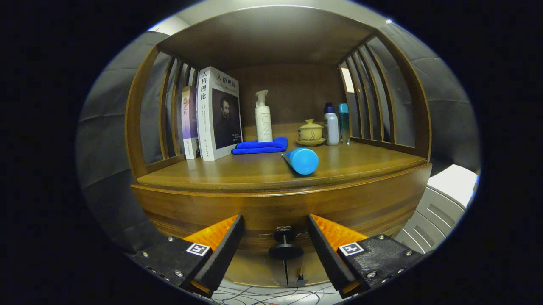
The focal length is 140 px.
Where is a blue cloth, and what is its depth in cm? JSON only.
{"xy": [247, 147], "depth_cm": 34.0}
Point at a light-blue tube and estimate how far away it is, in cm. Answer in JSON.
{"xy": [302, 158], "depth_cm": 15.7}
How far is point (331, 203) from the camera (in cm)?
13.6
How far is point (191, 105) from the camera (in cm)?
29.8
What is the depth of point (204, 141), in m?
0.28
